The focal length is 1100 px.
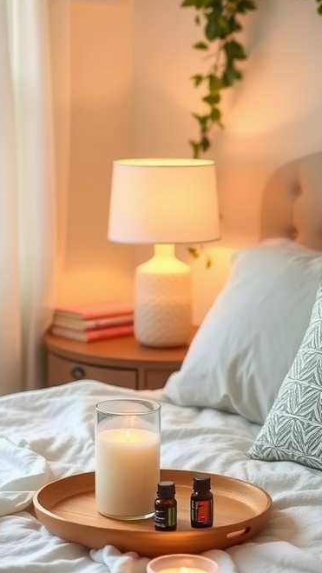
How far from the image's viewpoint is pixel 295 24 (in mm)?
3066

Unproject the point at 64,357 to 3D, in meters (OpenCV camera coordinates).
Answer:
(-0.28, 0.21, 3.23)

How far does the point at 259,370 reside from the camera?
2429 mm

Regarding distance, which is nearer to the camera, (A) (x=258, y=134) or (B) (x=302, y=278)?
(B) (x=302, y=278)

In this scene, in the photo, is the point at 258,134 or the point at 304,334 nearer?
the point at 304,334

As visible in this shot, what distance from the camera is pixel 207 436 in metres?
2.32

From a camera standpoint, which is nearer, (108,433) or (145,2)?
(108,433)

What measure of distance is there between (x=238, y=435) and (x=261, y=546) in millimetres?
633

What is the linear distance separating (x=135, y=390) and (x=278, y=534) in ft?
3.69

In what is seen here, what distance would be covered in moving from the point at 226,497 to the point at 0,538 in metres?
0.42

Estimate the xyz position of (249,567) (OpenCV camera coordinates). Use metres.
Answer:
(0.13, 0.43, 1.67)

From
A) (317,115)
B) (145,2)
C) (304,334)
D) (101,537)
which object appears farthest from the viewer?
(145,2)

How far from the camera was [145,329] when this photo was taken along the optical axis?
318cm

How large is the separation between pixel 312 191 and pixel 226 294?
0.47 meters

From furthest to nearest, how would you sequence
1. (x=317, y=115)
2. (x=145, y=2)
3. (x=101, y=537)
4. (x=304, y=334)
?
(x=145, y=2) → (x=317, y=115) → (x=304, y=334) → (x=101, y=537)

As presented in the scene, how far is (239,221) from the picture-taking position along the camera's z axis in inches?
131

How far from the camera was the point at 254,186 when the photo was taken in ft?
10.7

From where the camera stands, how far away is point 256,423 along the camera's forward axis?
96.4 inches

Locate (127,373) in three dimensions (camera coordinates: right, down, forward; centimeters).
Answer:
(-10, 24, 309)

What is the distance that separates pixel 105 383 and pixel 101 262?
2.23ft

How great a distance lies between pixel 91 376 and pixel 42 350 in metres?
0.30

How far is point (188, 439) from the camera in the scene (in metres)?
2.32

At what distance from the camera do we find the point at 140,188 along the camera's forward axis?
3057 mm
